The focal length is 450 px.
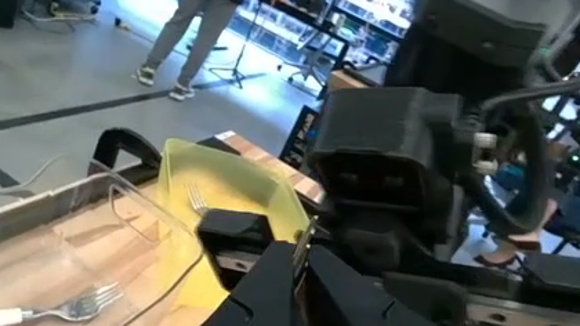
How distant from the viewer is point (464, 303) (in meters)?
0.168

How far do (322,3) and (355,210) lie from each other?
14.363 feet

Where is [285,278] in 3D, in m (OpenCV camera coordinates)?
(-0.001, 0.022, 0.084)

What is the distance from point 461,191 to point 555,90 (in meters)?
0.065

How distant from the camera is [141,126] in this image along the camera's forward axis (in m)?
2.640

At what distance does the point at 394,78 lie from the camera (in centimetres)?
23.5

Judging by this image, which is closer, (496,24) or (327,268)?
(327,268)

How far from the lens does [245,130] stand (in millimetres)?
3317

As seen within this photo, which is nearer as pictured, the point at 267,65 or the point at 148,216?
the point at 148,216

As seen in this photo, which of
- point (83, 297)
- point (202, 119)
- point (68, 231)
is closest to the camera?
point (83, 297)

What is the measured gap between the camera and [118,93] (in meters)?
2.914

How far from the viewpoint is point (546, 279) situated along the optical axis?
0.521 feet

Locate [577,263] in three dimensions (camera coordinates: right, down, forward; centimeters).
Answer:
(10.1, 3.6, 16.3)

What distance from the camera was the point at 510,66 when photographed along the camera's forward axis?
20.2 cm

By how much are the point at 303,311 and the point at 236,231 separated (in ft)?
0.394

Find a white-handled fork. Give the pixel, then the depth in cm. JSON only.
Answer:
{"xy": [4, 323], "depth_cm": 33.2}

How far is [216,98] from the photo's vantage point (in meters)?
3.651

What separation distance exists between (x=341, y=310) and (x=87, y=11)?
452.8 centimetres
